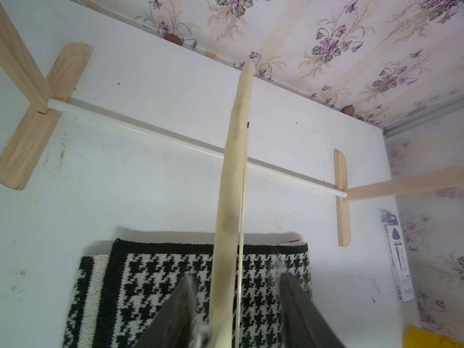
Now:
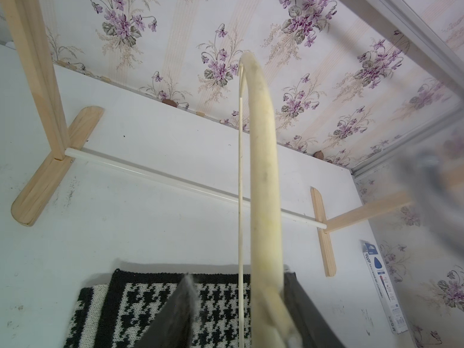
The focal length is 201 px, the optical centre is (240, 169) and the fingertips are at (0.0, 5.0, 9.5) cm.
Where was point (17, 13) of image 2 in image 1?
out of view
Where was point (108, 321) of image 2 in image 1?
[111, 290]
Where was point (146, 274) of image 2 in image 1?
[149, 244]
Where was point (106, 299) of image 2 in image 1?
[107, 270]
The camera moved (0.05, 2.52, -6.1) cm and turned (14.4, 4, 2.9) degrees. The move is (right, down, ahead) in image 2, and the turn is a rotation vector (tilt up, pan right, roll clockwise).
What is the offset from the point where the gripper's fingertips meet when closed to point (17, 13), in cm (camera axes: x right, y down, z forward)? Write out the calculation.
Same point in image 1: out of view, so can't triangulate
Depth by eye ≈ 16.9 cm
Right of the camera ≈ -18.8 cm
Down from the camera ≈ -12.3 cm
From the fingertips = (right, down, depth) − fingertips = (-18.8, -12.3, 16.9) − (0.0, 5.0, 9.5) = (-18.8, -17.3, 7.4) cm
Would closing now pinch that exact spot? no
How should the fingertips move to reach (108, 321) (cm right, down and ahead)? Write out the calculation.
Same point in image 1: (111, 290)
Lens distortion: small
Corrected for the turn = (111, 290) rotated by (-14.4, -4, -2.9) degrees = (66, 393)
Parallax in y = 393 − 321 = 72 px
Pixels from centre = 393 − 169 = 224 px
Depth = (focal length × move down − pixels from centre × move ahead) ÷ parallax = (201 × 2.52 − 224 × (-6.1)) ÷ 72 = (506.52 − (-1366.4)) ÷ 72 = 1872.92 ÷ 72 = 26.0 cm
Right of the camera ≈ -17.0 cm
Down from the camera ≈ 18.4 cm
From the fingertips = (right, down, depth) − fingertips = (-17.0, 18.4, 26.0) − (0.0, 5.0, 9.5) = (-17.0, 13.4, 16.5) cm
Would closing now pinch that exact spot? no
